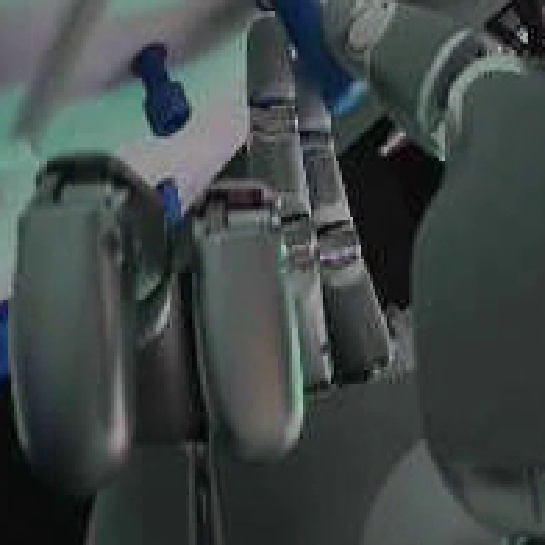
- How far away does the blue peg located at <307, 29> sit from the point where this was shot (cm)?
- 10.8 cm
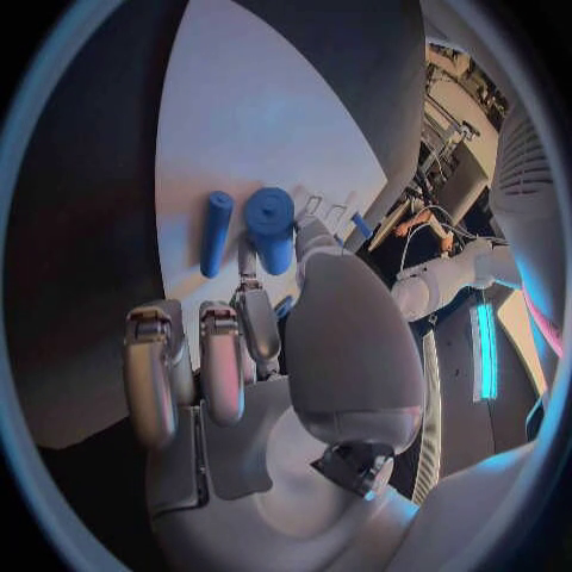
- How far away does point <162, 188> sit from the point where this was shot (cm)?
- 6.0 cm
